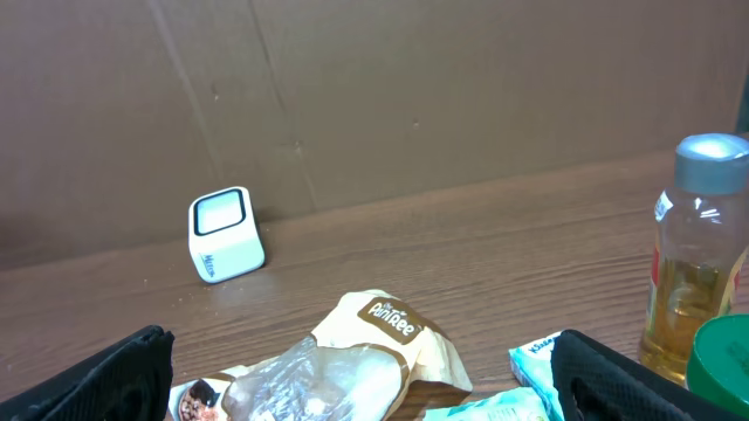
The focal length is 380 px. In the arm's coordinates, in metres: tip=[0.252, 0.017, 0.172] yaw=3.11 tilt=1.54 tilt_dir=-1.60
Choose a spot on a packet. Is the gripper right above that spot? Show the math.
Packet: pixel (376, 349)
Going straight down, the gripper lands: below the image
Gap right in the image ≈ -0.032 m
Gap up in the image ≈ 0.151 m
Image right, in the arm's axes = (cos(yaw), sin(yaw)) = (cos(3.11), sin(3.11)) = (-1.000, 0.032)
Image up, in the arm's axes = (-sin(yaw), cos(yaw)) = (-0.032, -1.000)
Move = gap right × image right + gap up × image up = -0.032 × (-1.000, 0.032) + 0.151 × (-0.032, -1.000) = (0.027, -0.152) m
New position = tip + move = (0.252, 0.017) + (0.027, -0.152) = (0.279, -0.135) m
Length of the move = √(0.027² + (-0.152)²) = 0.154 m
Lined up (within 0.02 m)? 0.154 ≥ 0.02, so no
